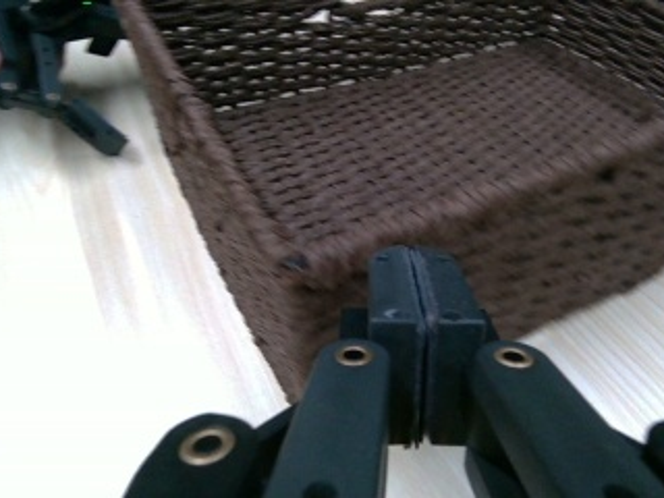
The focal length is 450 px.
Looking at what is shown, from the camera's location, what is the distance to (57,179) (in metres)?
0.315

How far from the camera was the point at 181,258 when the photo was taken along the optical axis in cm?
26.8

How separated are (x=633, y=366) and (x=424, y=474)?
122mm

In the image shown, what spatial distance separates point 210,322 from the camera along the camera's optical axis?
0.239m

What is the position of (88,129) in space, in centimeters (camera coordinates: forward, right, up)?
(31.1, -16.2, 8.0)

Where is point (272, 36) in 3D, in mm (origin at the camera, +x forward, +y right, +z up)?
(323, -41, 151)

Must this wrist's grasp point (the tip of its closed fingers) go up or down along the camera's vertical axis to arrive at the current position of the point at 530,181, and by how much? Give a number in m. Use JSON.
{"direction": "up", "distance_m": 0.028}

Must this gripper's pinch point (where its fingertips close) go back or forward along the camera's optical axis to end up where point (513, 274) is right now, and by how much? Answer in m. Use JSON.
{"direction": "forward", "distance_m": 0.063}

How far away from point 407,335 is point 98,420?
0.615ft

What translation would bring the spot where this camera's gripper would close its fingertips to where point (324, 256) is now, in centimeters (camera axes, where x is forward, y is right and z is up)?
(1.4, -1.8, 0.4)

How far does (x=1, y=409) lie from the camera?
212 mm

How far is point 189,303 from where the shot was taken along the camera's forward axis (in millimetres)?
247

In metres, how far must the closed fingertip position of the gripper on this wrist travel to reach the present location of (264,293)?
0.061

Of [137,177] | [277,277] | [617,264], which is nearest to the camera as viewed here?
[277,277]

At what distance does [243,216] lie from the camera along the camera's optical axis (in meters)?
0.140

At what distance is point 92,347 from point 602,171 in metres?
0.240

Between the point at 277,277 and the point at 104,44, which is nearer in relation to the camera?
the point at 277,277

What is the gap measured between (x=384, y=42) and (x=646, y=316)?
0.274m

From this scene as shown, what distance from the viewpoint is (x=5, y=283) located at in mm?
257

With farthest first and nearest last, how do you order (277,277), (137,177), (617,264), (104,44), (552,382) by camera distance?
(104,44) > (137,177) > (617,264) > (277,277) > (552,382)

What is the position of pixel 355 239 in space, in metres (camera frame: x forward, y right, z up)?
(0.128, 0.007, 0.003)

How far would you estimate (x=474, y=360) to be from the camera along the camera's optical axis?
0.069m

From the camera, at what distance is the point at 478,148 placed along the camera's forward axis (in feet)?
1.037

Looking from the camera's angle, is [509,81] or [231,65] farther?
[509,81]

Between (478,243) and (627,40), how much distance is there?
33.4 cm

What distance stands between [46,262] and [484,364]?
27.4 centimetres

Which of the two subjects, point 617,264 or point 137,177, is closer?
point 617,264
